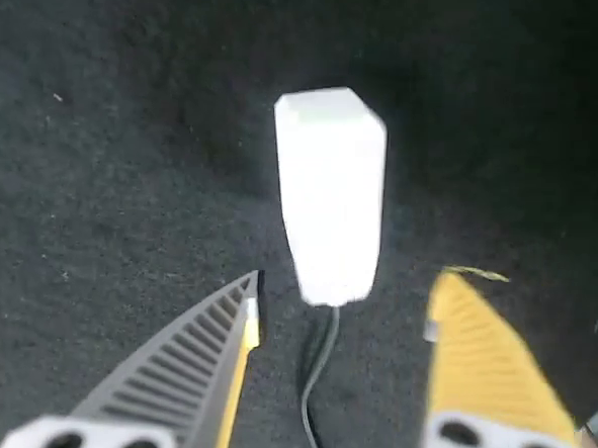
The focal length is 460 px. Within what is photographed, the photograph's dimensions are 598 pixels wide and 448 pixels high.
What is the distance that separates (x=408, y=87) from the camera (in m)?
0.127

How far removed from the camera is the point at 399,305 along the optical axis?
16.1 cm

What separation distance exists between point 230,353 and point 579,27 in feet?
0.396

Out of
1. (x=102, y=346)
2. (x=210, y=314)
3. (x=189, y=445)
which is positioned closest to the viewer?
(x=189, y=445)

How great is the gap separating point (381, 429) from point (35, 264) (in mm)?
144

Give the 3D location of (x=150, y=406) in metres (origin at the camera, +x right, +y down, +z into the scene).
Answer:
(-0.026, 0.032, 0.082)

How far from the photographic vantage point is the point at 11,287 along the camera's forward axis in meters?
0.153

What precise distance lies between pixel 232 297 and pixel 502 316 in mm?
102

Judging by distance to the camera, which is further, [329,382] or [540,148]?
[329,382]

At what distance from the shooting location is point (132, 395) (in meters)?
0.083

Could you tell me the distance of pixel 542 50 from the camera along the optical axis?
0.124 meters

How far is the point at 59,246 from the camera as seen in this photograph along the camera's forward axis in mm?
147

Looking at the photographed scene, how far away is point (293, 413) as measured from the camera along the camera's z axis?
0.604 feet

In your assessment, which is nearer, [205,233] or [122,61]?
[122,61]

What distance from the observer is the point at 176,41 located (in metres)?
0.120

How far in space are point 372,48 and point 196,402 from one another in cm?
9.6

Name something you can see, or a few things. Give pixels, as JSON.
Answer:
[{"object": "white outlet block", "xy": [329, 192]}]

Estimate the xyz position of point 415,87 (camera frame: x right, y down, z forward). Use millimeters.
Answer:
(32, -38, 127)
